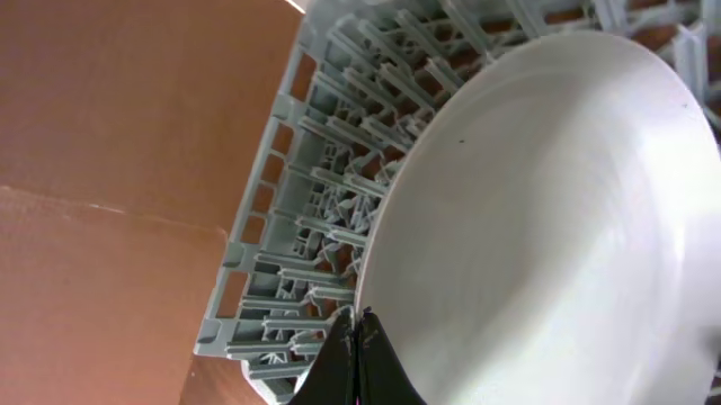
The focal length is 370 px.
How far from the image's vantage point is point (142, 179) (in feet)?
1.713

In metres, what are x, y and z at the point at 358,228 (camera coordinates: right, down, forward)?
(-0.003, 0.028, 0.401)

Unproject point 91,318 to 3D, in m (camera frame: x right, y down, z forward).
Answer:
(-0.391, 0.168, 0.525)

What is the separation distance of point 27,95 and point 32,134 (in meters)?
0.046

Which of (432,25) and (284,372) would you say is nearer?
(432,25)

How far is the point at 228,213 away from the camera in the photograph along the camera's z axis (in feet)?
2.001

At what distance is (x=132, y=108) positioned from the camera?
0.494 meters

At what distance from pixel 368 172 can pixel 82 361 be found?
1.671ft

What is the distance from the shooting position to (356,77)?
1.361 feet

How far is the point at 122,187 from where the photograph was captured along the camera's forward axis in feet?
1.670

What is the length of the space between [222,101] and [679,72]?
540 millimetres

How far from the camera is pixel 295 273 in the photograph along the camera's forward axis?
1.446 ft

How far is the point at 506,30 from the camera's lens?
12.79 inches

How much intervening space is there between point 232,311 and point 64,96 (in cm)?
33.9

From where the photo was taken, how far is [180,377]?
2.068 feet

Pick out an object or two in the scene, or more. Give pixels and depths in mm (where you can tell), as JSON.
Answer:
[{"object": "grey dishwasher rack", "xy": [283, 282], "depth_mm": 466}, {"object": "pale plate", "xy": [541, 214]}]

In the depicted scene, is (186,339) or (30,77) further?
(186,339)

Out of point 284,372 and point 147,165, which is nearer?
point 284,372
